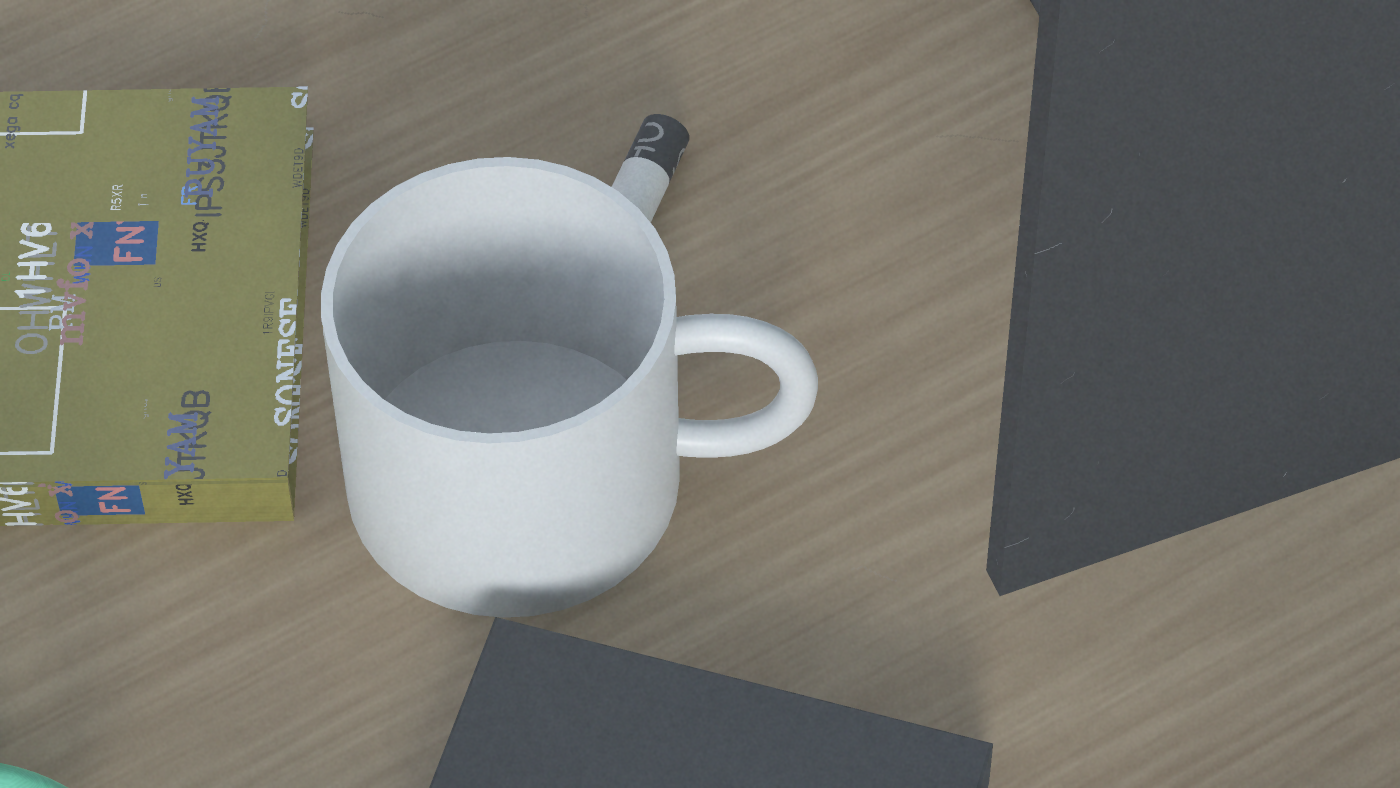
**Quick one: depth of the mug at <518, 348>?**
approx. 1104 mm

**Could you estimate how far the spot at pixel <789, 391> is from the camera?**
approx. 1041 mm

**Tell me the distance between the camera and the spot at pixel <2, 430>.**
approx. 1071 mm

**I want to know how far the spot at pixel <1273, 234> is from the mug at <518, 348>.**
approx. 287 mm

